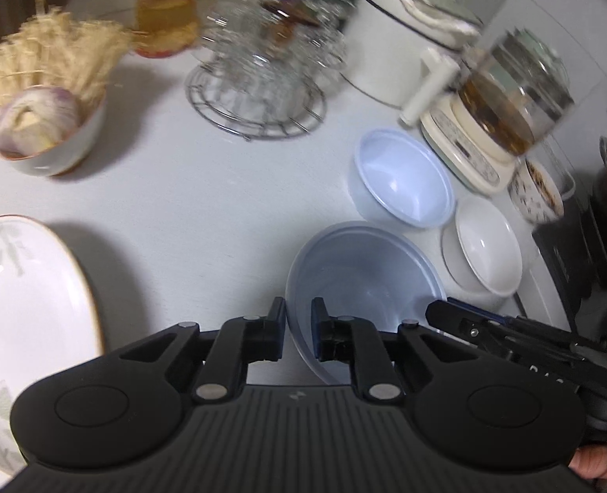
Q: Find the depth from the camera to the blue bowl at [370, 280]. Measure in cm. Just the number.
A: 21.2
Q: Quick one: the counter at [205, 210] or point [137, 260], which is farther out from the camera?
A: counter at [205, 210]
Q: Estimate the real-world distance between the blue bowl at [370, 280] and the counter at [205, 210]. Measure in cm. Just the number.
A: 14.6
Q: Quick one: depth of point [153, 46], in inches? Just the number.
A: 11.1
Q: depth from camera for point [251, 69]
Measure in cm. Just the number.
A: 21.3
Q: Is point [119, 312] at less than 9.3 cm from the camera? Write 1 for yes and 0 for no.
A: 0
